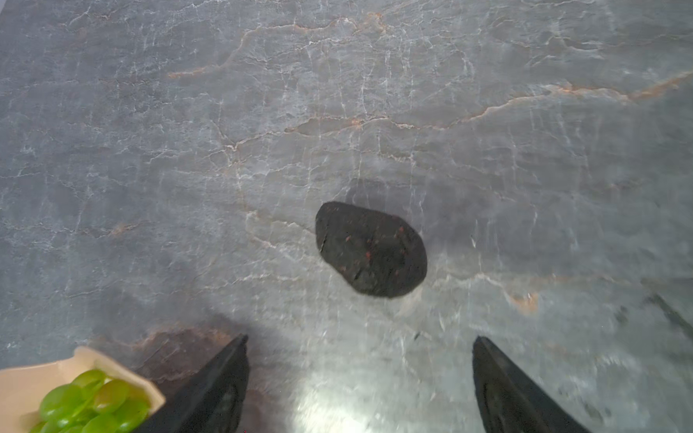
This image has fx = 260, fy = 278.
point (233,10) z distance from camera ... 11 inches.
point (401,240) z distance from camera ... 6 inches.
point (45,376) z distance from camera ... 8 inches.
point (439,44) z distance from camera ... 9 inches.
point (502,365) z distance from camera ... 3 inches.
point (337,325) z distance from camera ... 8 inches.
